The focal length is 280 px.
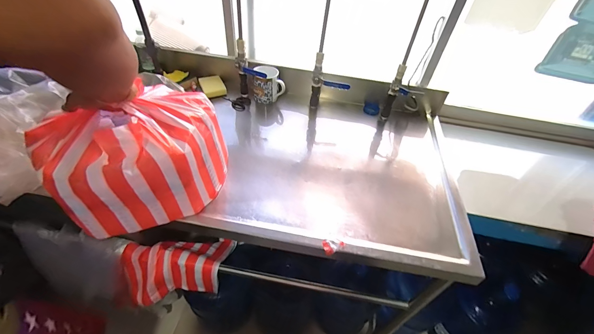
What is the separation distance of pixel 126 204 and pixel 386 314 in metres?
1.070

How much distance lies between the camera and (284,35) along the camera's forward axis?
1.115 meters

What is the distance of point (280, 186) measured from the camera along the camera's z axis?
2.523 ft

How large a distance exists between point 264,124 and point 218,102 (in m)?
0.192

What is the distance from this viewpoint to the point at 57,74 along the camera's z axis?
0.580m

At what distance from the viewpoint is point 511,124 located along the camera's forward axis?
1.140m

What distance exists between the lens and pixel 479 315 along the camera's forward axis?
1104 mm

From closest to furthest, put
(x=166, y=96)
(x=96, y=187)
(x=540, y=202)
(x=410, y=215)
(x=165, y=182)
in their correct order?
(x=96, y=187), (x=165, y=182), (x=166, y=96), (x=410, y=215), (x=540, y=202)

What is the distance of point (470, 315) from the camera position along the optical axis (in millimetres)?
1103

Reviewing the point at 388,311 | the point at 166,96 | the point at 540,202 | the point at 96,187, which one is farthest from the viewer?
the point at 540,202

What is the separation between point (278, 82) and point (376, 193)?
49.4cm

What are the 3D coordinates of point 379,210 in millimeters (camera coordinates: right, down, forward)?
(212, 113, 731)

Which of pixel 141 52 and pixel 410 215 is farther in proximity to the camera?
pixel 141 52

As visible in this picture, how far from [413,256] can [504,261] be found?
0.785 meters

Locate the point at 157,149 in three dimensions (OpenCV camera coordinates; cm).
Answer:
(-25.1, -3.2, 51.3)

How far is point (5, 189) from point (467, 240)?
3.576 feet

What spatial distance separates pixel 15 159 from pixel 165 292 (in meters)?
0.574

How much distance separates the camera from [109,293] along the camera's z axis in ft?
3.171

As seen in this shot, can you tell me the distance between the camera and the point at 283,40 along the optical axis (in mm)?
1122

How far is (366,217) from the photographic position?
2.340 feet

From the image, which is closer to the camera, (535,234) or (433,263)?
(433,263)

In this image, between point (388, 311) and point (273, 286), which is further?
point (273, 286)

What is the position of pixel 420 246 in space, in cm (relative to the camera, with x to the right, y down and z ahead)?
(28.3, 18.3, 65.2)
